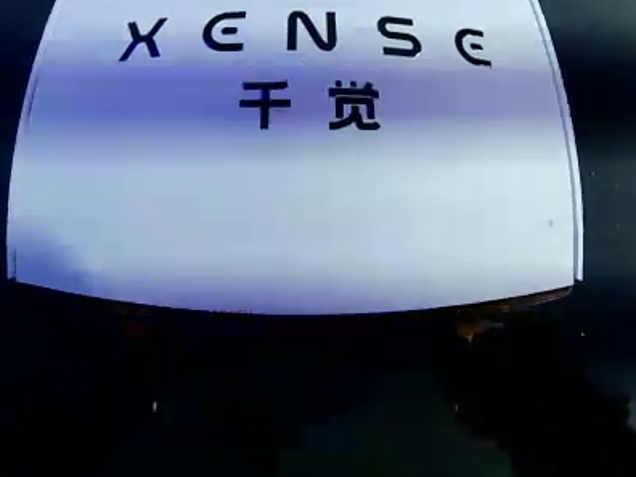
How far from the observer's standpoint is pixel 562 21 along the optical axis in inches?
5.42

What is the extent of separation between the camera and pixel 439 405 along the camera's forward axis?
0.13 metres

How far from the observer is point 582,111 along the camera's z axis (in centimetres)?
13.8

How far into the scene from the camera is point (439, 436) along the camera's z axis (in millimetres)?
130

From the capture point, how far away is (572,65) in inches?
5.41

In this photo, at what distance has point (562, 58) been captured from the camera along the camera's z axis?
0.449 feet

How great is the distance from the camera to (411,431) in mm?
129

